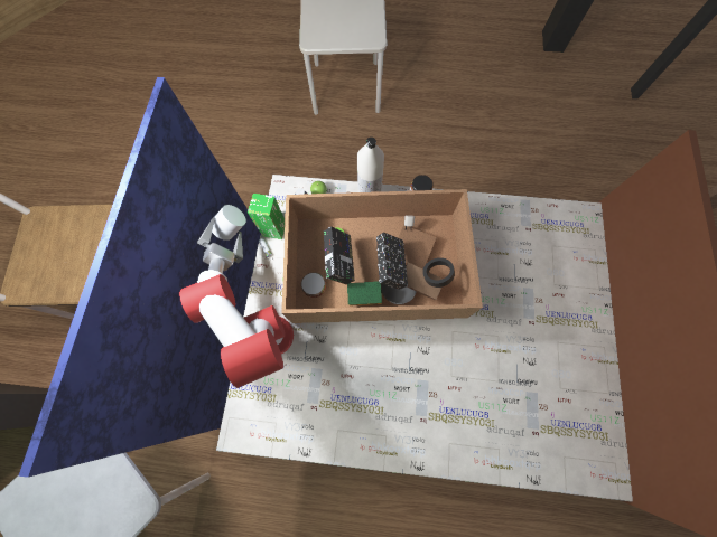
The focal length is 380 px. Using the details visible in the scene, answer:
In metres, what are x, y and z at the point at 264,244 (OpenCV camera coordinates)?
(-0.337, -0.087, 1.353)

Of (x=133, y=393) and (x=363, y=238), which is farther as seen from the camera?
(x=363, y=238)

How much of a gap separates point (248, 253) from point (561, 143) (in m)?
1.903

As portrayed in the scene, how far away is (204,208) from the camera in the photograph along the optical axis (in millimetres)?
1372

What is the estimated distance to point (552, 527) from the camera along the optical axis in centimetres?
160.8

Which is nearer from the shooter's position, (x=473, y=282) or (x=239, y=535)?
(x=473, y=282)

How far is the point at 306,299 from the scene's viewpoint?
51.37 inches

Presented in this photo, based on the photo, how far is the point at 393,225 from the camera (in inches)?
54.66

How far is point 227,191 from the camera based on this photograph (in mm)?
1565

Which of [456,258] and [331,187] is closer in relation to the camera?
[456,258]

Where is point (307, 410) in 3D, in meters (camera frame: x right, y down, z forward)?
(-0.162, 0.451, 1.194)

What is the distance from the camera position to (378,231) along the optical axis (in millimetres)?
1382

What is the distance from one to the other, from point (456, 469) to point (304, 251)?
86.4cm

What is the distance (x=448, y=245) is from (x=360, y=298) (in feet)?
1.280

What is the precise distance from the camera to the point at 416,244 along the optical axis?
133.2cm

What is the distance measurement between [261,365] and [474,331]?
29.37 inches

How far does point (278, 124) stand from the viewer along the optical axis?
2.284m
